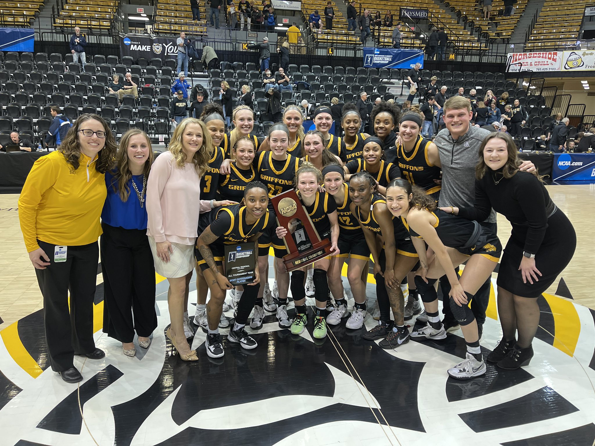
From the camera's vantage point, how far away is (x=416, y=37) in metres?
17.4

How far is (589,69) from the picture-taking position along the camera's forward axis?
564 inches

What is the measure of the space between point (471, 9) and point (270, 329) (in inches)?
898

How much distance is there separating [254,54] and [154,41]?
10.1 feet

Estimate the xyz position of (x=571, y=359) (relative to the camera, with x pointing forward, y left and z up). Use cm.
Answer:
(309, -200, -100)

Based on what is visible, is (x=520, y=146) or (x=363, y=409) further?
(x=520, y=146)

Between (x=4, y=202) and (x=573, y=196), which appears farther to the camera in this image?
(x=573, y=196)

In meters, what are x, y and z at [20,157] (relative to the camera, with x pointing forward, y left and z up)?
(8.30, 5.44, 1.28)

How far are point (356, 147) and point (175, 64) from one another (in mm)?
10577

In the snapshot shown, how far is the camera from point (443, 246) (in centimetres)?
277

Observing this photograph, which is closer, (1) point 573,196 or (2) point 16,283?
(2) point 16,283

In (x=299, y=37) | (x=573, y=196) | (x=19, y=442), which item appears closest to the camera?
(x=19, y=442)

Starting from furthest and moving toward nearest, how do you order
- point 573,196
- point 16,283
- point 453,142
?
1. point 573,196
2. point 16,283
3. point 453,142

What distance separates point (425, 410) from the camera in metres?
2.55

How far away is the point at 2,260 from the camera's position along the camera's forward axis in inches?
193

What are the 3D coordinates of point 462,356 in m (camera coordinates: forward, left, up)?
(3.14, -1.23, -0.99)

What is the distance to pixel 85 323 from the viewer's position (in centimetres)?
296

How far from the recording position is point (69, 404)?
2.56 m

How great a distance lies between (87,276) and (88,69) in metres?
10.7

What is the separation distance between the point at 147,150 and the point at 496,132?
2269 mm

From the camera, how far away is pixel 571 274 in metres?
4.74

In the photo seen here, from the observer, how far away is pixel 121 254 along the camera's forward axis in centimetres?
288

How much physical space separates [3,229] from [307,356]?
527cm
